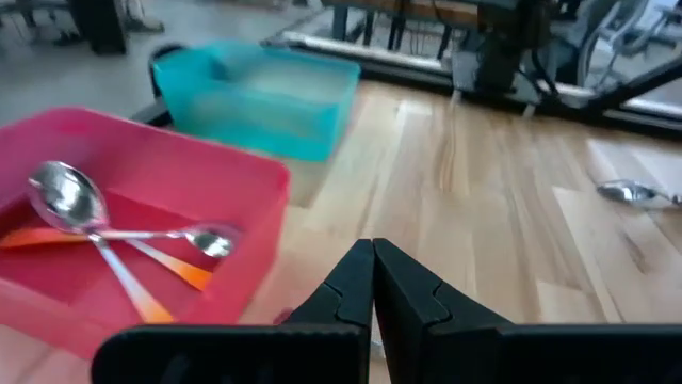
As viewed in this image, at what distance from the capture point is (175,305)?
0.659 feet

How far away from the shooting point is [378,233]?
27.5 cm

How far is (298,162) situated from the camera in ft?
1.120

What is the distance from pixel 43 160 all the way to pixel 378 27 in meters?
2.878

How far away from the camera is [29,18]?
301.5 centimetres

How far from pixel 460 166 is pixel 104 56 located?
332.4 centimetres

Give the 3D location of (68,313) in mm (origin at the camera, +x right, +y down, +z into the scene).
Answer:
(-100, 43, 125)

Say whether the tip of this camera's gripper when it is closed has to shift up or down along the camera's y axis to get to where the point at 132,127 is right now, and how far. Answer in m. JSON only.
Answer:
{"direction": "up", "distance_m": 0.066}

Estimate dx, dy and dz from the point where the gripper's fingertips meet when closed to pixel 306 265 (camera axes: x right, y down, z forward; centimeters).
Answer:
(-3.6, 2.9, 13.2)

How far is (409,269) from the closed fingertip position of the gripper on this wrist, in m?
0.029

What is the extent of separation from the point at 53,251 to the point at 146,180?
7.2 cm

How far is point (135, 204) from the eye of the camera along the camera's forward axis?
0.265m

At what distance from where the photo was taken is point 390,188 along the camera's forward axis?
0.325 meters

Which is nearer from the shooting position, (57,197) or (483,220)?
(57,197)

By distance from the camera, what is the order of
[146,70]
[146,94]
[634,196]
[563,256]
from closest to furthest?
[563,256] → [634,196] → [146,94] → [146,70]

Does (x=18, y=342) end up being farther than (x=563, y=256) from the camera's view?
No

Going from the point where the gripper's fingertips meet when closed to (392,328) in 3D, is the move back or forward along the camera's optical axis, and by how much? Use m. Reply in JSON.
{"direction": "back", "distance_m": 0.029}

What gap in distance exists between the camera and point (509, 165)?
15.19 inches

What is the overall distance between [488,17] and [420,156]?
0.251 metres

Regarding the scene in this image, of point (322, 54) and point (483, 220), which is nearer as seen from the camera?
point (483, 220)

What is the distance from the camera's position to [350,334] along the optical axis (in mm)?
34

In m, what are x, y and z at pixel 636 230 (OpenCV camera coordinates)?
(0.273, 0.033, 0.318)

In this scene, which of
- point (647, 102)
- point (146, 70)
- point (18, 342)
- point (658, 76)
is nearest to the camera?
point (18, 342)

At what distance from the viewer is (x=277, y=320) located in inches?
8.08

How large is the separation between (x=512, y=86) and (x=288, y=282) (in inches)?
18.16

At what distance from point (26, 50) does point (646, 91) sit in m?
3.732

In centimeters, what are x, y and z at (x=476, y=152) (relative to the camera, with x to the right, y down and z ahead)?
(15.6, -5.1, 40.2)
